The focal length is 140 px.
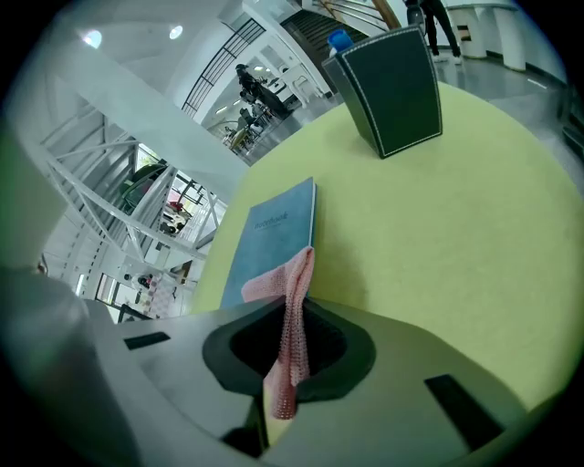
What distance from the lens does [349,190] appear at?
0.144m

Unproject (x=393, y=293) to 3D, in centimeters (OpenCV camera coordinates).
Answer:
(7.0, 4.4, 7.9)

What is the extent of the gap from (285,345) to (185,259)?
110.4 cm

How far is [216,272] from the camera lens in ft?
0.869

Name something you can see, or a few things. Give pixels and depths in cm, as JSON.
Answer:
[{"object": "notebook", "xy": [273, 229], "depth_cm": 18.4}, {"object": "cloth", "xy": [293, 310], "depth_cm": 9.2}]

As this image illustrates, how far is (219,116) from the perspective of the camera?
14.387 feet

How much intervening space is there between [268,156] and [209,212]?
720mm

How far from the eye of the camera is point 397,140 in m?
0.111

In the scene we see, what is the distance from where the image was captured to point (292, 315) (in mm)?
90

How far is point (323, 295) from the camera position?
0.111 metres

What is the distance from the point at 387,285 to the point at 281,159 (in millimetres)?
333

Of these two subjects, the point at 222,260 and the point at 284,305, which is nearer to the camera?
the point at 284,305

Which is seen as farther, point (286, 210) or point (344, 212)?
point (286, 210)

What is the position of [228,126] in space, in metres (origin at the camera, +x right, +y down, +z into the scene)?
(-2.408, -3.905, 4.199)

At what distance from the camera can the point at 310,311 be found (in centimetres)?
8.1

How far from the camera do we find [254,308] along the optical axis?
0.079 meters

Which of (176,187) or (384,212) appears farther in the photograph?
(176,187)

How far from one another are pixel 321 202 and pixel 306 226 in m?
0.040
